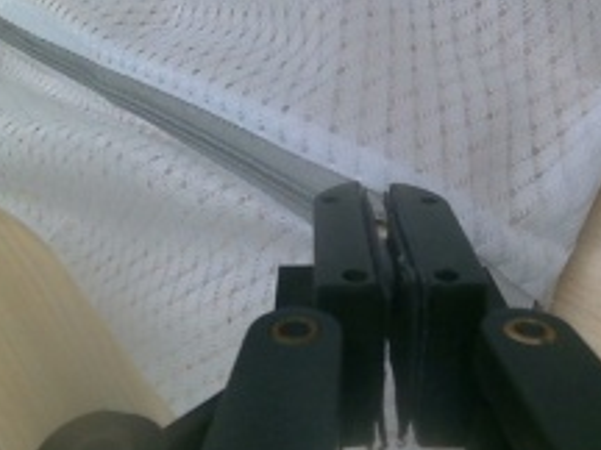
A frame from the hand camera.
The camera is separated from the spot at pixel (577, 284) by one hundred twenty-five millimetres.
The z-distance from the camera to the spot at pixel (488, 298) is seventy-four millimetres.
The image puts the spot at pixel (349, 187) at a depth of one hundred nine millimetres.
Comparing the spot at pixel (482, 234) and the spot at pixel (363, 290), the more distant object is the spot at pixel (482, 234).
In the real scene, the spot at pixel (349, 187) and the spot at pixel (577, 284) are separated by fifty-five millimetres, point to point.
